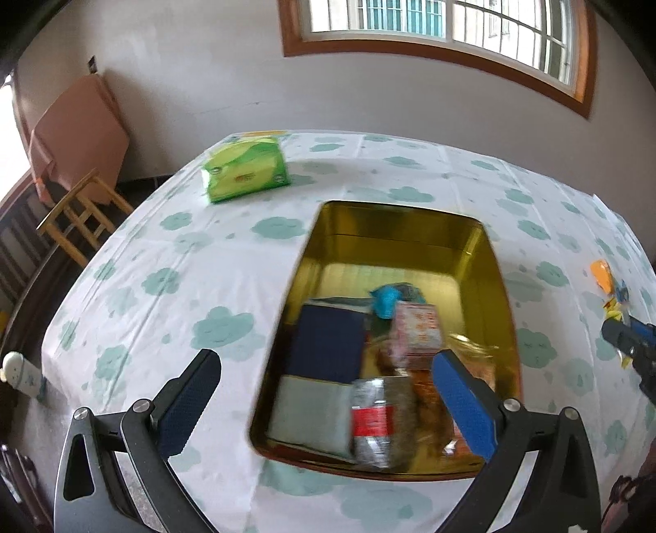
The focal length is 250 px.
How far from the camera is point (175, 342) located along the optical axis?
0.710ft

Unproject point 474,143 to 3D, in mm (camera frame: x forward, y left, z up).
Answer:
(930, -711, 649)

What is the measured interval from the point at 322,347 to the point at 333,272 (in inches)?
4.08

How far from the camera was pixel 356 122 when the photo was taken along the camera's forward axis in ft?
3.46

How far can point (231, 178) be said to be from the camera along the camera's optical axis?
1.131ft

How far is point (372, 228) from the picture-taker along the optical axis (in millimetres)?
267

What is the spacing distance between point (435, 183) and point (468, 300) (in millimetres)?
232

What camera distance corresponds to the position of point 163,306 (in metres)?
0.24

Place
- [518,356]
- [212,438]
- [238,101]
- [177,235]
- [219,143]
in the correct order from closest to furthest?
1. [518,356]
2. [212,438]
3. [177,235]
4. [219,143]
5. [238,101]

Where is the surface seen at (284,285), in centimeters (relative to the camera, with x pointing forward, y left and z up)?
(25.5, 4.2, -0.6)

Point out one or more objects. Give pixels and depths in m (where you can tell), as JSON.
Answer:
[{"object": "gold tin box", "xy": [410, 254], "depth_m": 0.271}, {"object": "wooden chair", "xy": [77, 217]}, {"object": "dark blue pack", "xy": [328, 345], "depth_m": 0.177}, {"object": "pink boxed snack", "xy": [416, 332], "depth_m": 0.163}, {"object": "green tissue pack", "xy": [245, 168], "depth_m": 0.344}]

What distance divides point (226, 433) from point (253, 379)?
54 mm

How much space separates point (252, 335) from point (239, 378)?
0.139 ft

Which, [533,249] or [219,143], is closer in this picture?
[533,249]

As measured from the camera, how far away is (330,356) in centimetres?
17.1

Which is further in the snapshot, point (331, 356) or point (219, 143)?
point (219, 143)

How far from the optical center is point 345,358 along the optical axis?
0.557ft

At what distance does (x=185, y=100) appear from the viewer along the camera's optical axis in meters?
1.11
